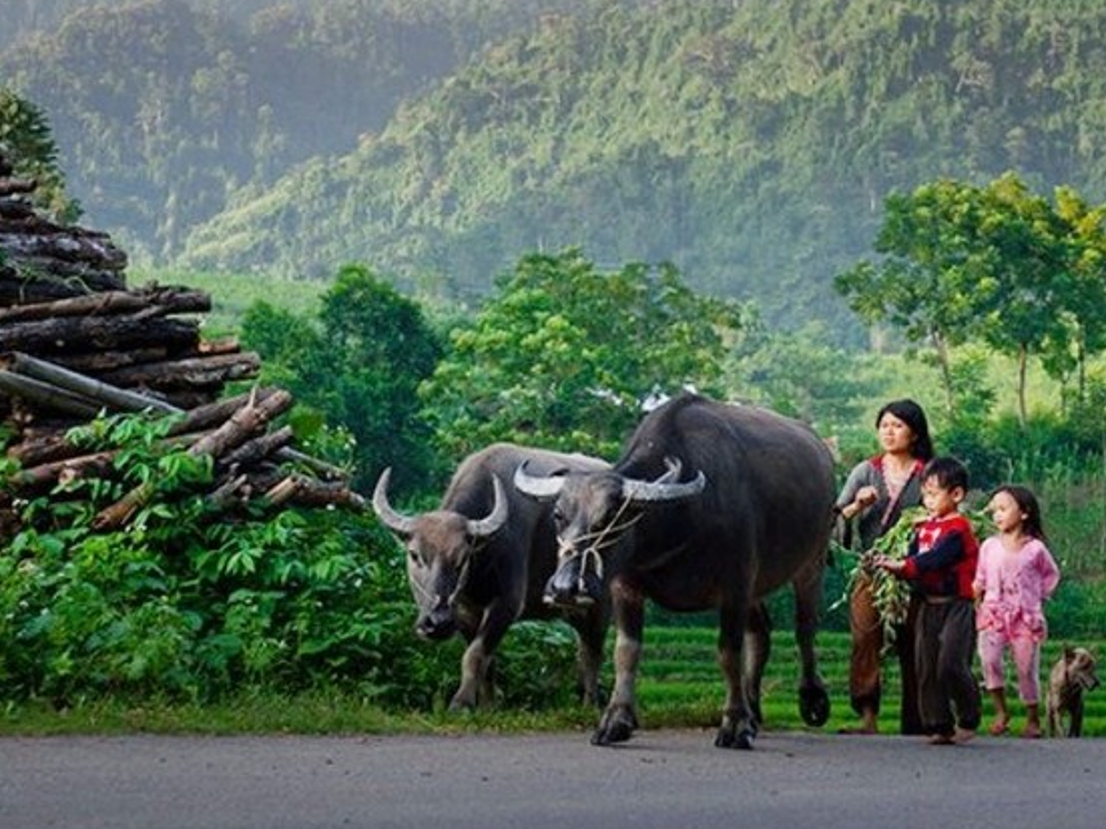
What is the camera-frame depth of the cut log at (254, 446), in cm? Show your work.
Edges: (217, 469), (292, 431)
True size across the view ≈ 40.9 cm
Apparent size = sqrt((292 - 217)^2 + (469 - 431)^2) = 84 px
Focal length ≈ 2470 px
Depth = focal length * true size / apparent size = 2470 * 40.9 / 84 = 1202.7 cm
